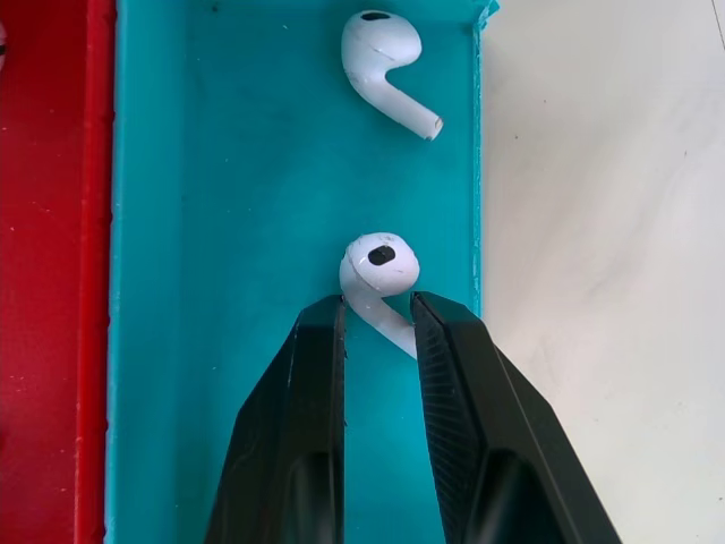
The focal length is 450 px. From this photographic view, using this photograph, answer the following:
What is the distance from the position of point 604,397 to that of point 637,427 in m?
0.016

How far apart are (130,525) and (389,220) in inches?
3.78

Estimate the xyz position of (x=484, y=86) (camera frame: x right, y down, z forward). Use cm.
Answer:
(4.0, -5.7, 13.7)

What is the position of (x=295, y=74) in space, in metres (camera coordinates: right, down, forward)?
(-0.017, -0.056, 0.128)

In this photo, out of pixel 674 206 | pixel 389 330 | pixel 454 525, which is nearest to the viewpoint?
pixel 454 525

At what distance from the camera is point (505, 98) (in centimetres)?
14.0

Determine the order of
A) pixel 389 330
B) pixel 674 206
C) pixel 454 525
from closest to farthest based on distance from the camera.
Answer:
pixel 454 525 → pixel 389 330 → pixel 674 206

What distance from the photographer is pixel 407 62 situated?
0.123m

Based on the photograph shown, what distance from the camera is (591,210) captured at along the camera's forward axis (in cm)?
14.6

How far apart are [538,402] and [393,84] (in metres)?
0.099

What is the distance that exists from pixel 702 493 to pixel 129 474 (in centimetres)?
17.8

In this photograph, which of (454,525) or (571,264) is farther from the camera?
(571,264)

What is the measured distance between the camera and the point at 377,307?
0.111m

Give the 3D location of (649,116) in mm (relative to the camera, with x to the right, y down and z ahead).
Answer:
(99, -51, 148)

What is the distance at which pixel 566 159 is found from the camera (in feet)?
0.475

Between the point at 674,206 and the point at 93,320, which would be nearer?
the point at 93,320

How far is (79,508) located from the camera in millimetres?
84

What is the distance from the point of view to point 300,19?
128 millimetres

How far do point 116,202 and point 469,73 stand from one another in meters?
0.105

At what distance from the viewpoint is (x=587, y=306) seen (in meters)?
0.146

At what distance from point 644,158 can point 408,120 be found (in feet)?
0.278

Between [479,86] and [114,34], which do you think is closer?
[114,34]

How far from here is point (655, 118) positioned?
148mm
